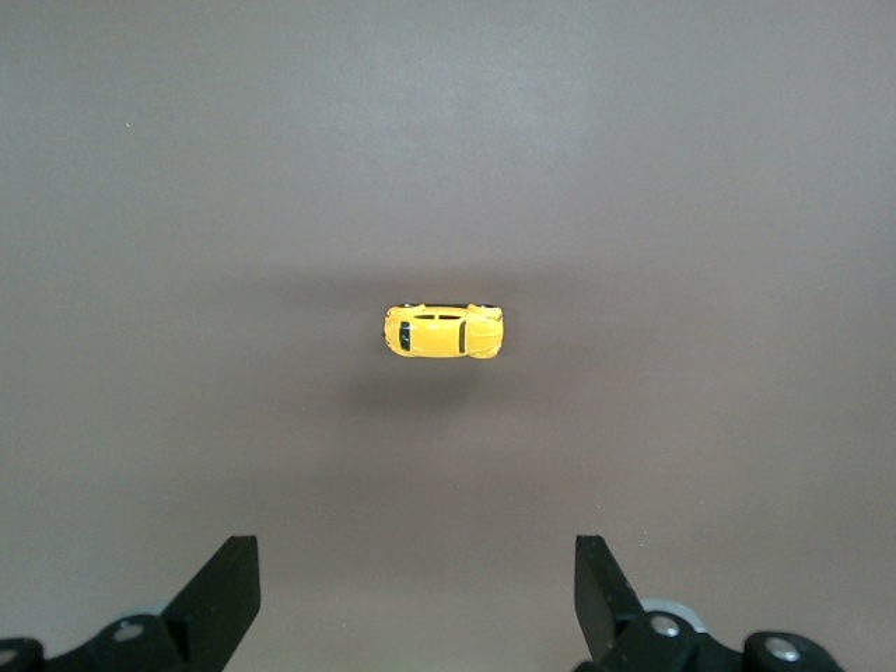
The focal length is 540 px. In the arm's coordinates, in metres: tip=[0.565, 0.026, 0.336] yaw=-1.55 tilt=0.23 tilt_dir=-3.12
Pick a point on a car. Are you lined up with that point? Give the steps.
Car: at (417, 329)
Spot straight below the gripper: (440, 292)
Gap right in the image ~ -0.018 m
Gap up in the image ~ -0.024 m
Image right, in the arm's axes = (cos(yaw), sin(yaw)) = (cos(-1.55), sin(-1.55)) = (0.021, -1.000)
Image up, in the arm's axes = (-sin(yaw), cos(yaw)) = (1.000, 0.021)
Move = gap right * image right + gap up * image up = -0.018 * (0.021, -1.000) + (-0.024) * (1.000, 0.021) = (-0.024, 0.017) m
Target = tip + move = (0.565, 0.026) + (-0.024, 0.017) = (0.541, 0.043) m
Distance to move = sqrt((-0.024)**2 + 0.017**2) = 0.029 m
Lined up (within 0.02 m)? 0.029 >= 0.02, so no
